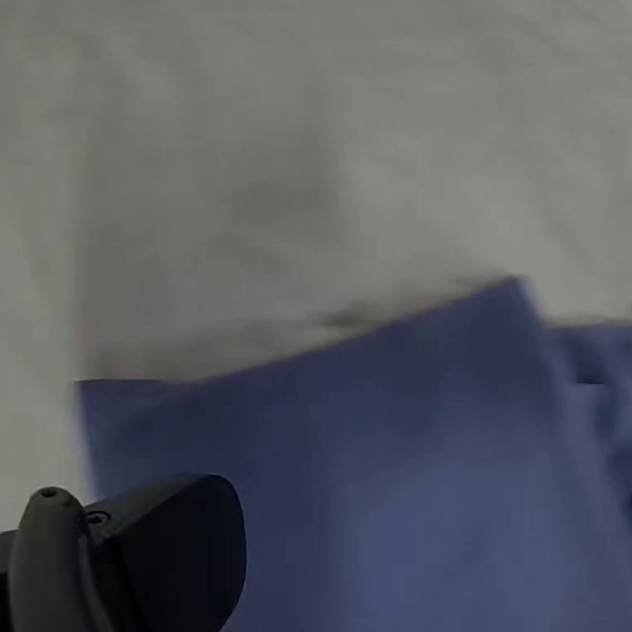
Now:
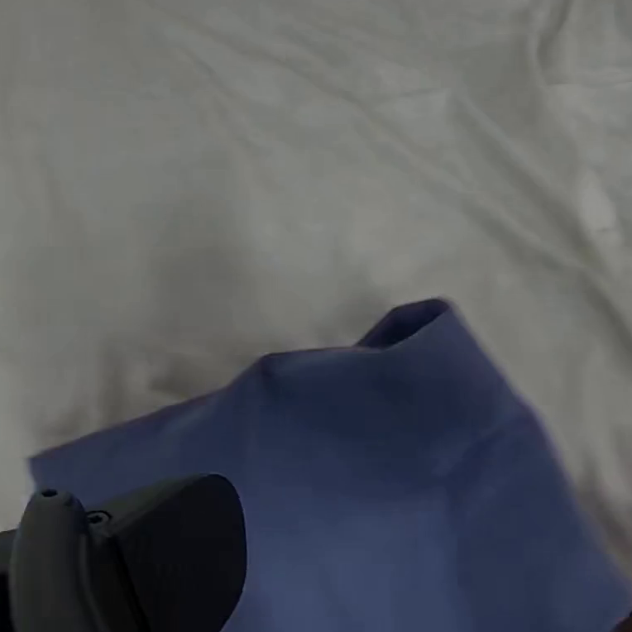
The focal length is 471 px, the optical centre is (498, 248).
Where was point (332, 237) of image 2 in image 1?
[607, 157]
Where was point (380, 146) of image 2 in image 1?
out of view
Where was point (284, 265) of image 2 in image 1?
[567, 179]
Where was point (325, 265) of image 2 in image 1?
[604, 184]
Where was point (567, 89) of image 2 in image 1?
out of view
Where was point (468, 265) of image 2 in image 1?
out of view
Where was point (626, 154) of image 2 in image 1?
out of view
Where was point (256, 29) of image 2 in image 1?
out of view
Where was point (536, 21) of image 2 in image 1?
out of view
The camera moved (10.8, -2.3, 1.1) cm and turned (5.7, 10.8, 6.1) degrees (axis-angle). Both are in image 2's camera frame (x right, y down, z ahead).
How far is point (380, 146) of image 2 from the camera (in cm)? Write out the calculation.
Same point in image 1: out of view, so can't triangulate
Depth ≈ 32.2 cm
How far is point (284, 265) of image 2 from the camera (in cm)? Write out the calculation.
Same point in image 1: (567, 179)
Lens distortion: too large to triangulate
Depth ≈ 25.0 cm
